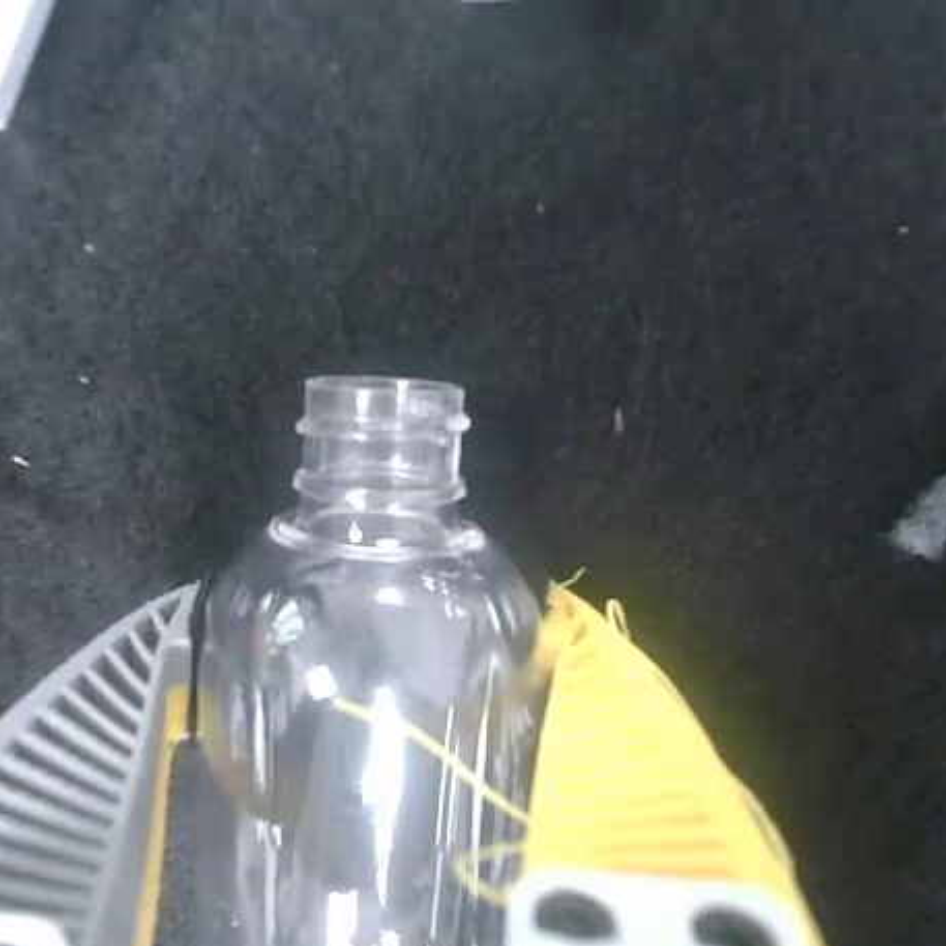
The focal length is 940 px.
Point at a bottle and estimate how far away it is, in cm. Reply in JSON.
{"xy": [365, 653], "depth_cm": 10.2}
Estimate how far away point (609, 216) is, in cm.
12.3
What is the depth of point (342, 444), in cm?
10.8
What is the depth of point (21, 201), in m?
0.12
